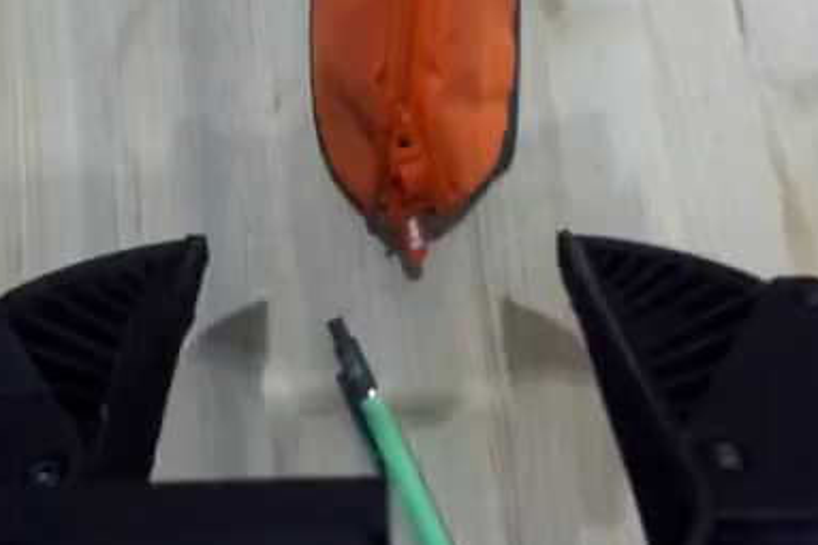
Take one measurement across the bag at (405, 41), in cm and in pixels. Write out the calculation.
Real size ≈ 8.1 cm
Edges: (310, 41), (517, 41)
Apparent size = 517 − 310 = 207 px
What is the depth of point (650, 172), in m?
0.342
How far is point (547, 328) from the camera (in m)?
0.329
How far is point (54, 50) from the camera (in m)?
0.343
